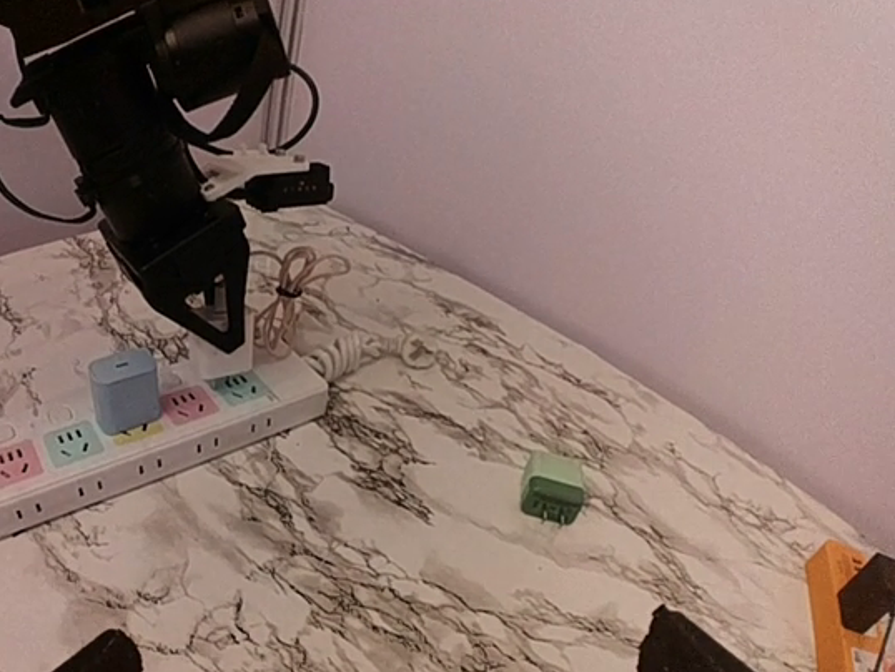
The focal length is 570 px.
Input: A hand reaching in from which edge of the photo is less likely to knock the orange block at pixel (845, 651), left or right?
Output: left
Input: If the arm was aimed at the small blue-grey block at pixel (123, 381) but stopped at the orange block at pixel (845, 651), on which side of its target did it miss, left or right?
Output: right
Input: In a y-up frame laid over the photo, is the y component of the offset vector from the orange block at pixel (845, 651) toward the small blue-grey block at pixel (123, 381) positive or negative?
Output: positive
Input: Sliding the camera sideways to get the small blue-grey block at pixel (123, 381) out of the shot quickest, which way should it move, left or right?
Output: right
